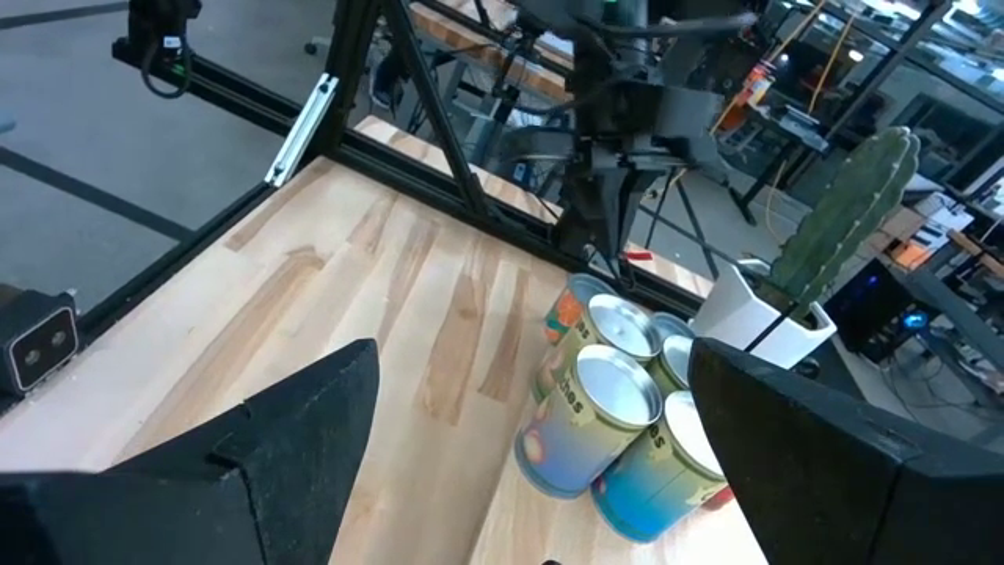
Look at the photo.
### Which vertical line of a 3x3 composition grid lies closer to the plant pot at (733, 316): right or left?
right

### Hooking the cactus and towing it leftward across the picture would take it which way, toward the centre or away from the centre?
toward the centre

